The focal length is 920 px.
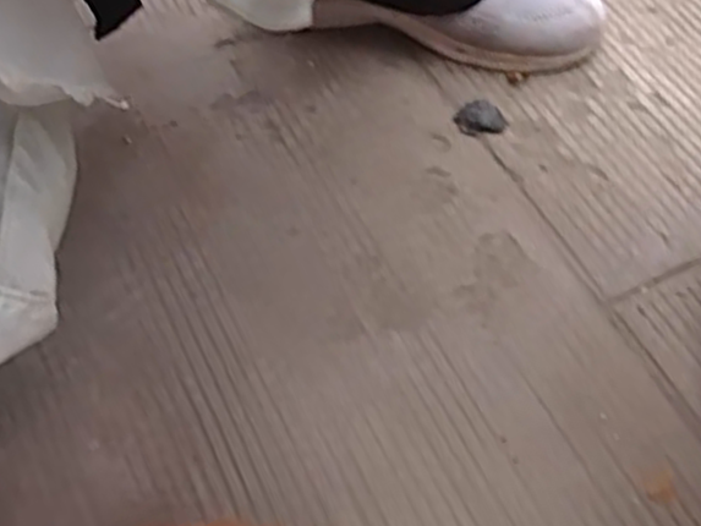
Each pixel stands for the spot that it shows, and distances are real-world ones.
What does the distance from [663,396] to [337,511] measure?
18.6 centimetres

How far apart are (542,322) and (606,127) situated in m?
0.164

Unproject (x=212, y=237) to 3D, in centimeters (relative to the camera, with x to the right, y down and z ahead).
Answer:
(-8.5, -1.5, 56.4)

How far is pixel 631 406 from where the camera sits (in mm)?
489

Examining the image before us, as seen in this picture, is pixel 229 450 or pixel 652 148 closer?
pixel 229 450

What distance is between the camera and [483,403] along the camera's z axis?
49.0 centimetres

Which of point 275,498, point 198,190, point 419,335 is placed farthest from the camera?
point 198,190

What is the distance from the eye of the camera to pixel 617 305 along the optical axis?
0.526 m

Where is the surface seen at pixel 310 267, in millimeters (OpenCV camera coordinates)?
(-24, 3, 548)

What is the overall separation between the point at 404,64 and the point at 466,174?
111mm

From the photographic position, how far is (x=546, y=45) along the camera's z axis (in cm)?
61.6

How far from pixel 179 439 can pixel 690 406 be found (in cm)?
27.3

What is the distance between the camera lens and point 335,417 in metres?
0.489

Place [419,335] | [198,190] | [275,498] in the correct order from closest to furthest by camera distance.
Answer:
1. [275,498]
2. [419,335]
3. [198,190]

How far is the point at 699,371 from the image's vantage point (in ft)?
1.639

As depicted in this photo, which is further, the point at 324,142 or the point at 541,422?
the point at 324,142

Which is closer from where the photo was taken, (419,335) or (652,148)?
(419,335)

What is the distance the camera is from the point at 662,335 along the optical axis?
51.4cm

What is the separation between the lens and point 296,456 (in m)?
0.476

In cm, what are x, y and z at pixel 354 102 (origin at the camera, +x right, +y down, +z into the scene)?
(0.3, -11.0, 62.7)

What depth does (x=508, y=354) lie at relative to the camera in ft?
1.661

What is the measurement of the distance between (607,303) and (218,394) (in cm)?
22.7

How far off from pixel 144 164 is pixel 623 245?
0.309 meters
